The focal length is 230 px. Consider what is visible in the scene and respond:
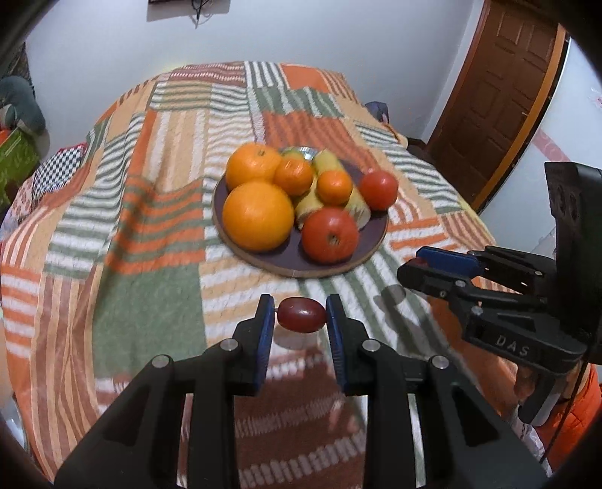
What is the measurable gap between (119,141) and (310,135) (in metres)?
0.344

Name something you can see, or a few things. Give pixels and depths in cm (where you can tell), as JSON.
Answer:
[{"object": "dark plate", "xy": [376, 245], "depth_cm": 21.9}, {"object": "brown door", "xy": [500, 90]}, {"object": "patchwork cloth", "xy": [151, 211], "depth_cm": 22.3}, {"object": "dark red grape", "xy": [301, 320], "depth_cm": 11.6}]

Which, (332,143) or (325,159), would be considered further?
(332,143)

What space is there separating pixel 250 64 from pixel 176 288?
22.82 inches

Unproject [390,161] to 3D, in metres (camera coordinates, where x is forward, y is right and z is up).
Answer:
(0.360, 0.151, 0.139)

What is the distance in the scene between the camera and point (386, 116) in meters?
1.279

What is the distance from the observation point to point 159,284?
17.5cm

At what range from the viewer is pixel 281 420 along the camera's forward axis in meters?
0.122

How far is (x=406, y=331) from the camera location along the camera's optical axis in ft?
0.575

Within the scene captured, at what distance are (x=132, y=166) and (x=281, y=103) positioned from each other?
31.5 cm

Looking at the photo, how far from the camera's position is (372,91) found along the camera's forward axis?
4.442ft

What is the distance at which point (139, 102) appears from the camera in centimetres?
28.7

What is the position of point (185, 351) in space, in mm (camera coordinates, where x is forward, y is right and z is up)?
(143, -87, -81)

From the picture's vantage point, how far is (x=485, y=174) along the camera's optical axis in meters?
1.391

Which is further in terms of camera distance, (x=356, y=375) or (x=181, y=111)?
(x=181, y=111)

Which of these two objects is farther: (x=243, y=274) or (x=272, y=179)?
(x=272, y=179)

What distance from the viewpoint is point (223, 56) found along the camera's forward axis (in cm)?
85.0

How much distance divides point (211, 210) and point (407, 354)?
9.17 inches
